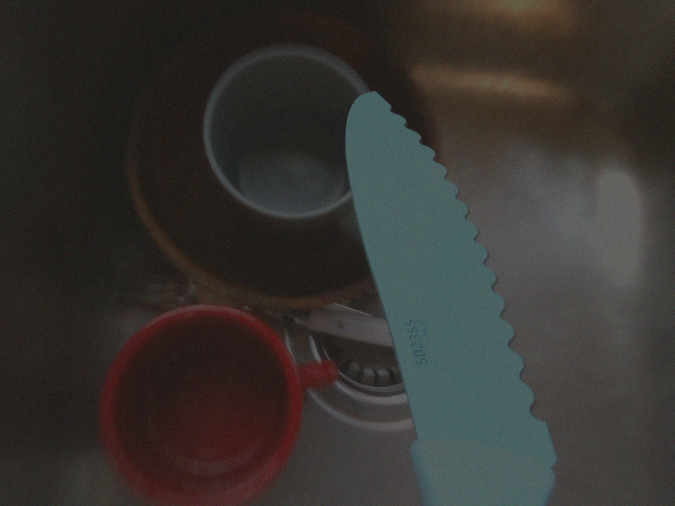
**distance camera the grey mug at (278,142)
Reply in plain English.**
Somewhere near 37.5 cm.

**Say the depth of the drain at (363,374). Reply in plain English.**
Around 39.0 cm.

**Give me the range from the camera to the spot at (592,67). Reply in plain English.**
I'd estimate 40.4 cm.

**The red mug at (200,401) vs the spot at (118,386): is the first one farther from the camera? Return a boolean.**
true

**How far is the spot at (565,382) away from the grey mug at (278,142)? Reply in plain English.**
22.0 cm

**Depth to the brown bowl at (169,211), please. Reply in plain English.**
It's about 35.7 cm away.

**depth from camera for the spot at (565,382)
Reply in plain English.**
Maybe 38.1 cm.

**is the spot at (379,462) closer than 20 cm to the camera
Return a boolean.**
false

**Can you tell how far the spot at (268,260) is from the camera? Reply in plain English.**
I'd estimate 37.0 cm.

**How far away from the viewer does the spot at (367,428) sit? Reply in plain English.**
I'd estimate 36.7 cm.

